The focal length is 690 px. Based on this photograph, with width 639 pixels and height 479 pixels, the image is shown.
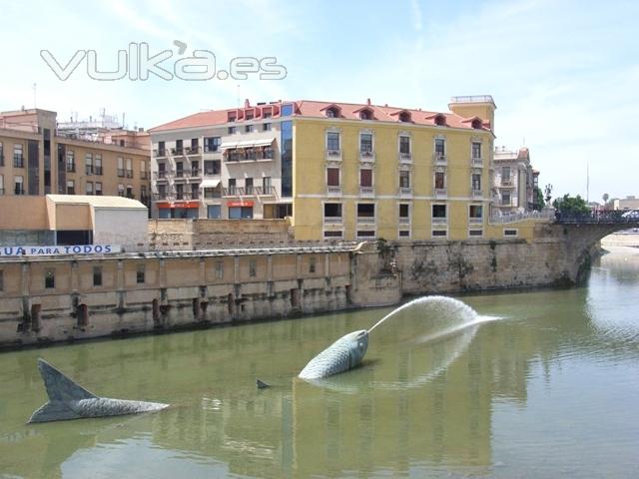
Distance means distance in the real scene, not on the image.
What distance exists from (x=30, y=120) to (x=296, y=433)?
54.2m

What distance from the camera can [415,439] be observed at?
1033 inches

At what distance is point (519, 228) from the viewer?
75.2 metres

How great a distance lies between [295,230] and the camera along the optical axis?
216 feet

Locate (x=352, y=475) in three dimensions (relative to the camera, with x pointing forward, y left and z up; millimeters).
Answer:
(22828, -1106, -7808)

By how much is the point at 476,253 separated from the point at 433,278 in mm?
6151

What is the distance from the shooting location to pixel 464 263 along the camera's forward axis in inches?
2803

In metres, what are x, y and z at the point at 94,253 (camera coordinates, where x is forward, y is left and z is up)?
(46.94, 15.31, -0.98)

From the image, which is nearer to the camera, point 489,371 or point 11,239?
point 489,371

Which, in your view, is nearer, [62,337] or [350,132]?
[62,337]

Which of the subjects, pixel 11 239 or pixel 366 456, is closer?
pixel 366 456

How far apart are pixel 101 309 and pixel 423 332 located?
22.2m

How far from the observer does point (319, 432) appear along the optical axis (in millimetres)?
27422

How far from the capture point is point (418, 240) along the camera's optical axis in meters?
69.2

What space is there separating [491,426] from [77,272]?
29.2 meters

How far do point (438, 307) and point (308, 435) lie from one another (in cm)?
3424

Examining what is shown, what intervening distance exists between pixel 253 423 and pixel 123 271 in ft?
73.3

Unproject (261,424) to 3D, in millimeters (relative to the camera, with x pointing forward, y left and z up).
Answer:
(28328, 2397, -7600)

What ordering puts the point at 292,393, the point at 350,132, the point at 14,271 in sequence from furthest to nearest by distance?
1. the point at 350,132
2. the point at 14,271
3. the point at 292,393

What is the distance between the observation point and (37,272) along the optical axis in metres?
43.6

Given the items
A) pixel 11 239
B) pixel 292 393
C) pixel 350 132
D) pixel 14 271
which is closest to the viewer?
pixel 292 393

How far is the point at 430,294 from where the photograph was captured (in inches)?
2685

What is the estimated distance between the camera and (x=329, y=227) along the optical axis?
66938mm
